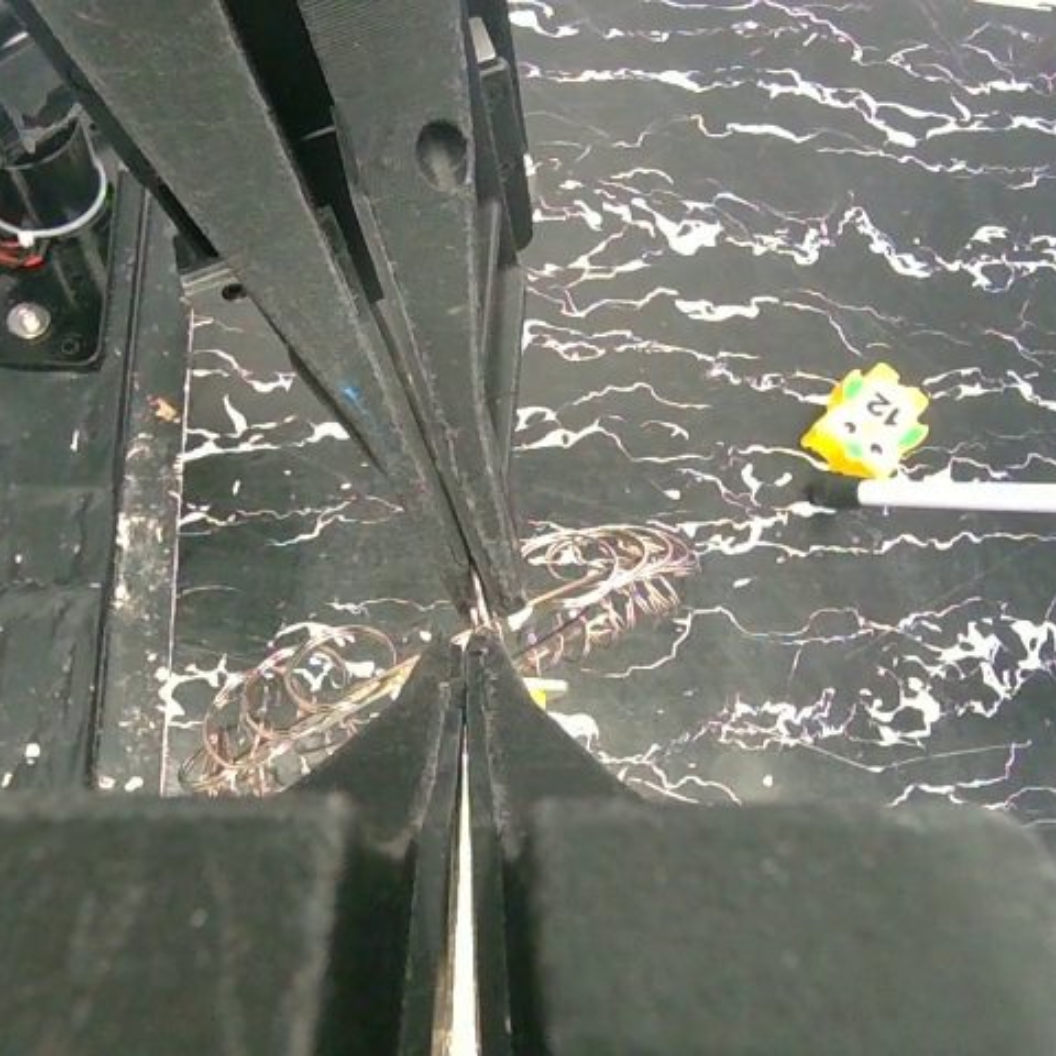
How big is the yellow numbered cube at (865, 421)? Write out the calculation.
True size ≈ 5.2 cm
Endpoints: (832, 396), (907, 453)
Size in pixels = √((907 − 832)² + (453 − 396)²) = 94 px
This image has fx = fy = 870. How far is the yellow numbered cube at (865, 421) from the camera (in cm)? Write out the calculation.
Depth = focal length × true size / size in pixels = 870 × 5.2 / 94 = 48.1 cm
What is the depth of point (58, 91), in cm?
36.2
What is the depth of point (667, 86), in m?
0.565
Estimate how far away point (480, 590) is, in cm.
15.7
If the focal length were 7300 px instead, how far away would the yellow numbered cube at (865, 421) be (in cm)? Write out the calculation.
Depth = focal length × true size / size in pixels = 7300 × 5.2 / 94 = 403.8 cm
